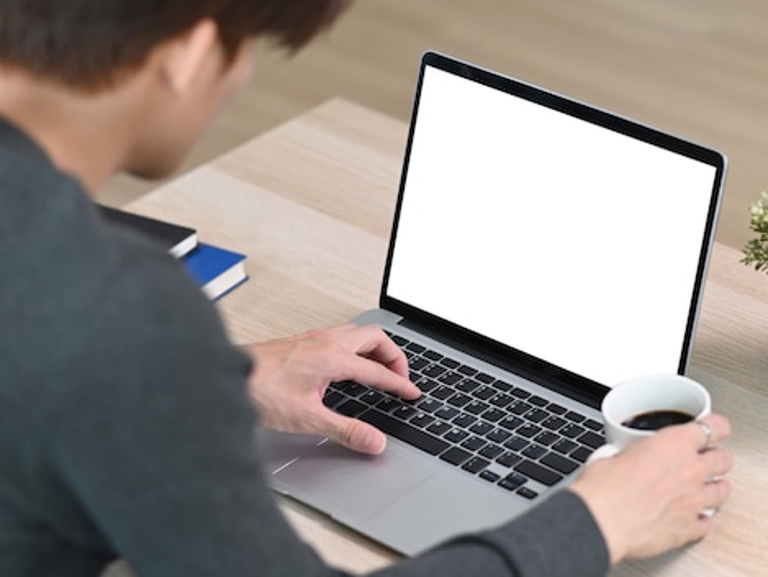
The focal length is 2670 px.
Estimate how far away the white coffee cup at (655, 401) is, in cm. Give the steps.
Endpoints: (587, 460), (711, 410)
Physical size ~ 10.6 cm
Size in the image = sqrt((711 - 587)**2 + (460 - 410)**2) = 134 px
Depth = focal length * physical size / size in the image = 2670 * 10.6 / 134 = 211.2 cm
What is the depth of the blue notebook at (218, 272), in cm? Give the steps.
Endpoints: (198, 242), (235, 288)
Physical size ~ 5.3 cm
Size in the image = sqrt((235 - 198)**2 + (288 - 242)**2) = 59 px
Depth = focal length * physical size / size in the image = 2670 * 5.3 / 59 = 239.8 cm
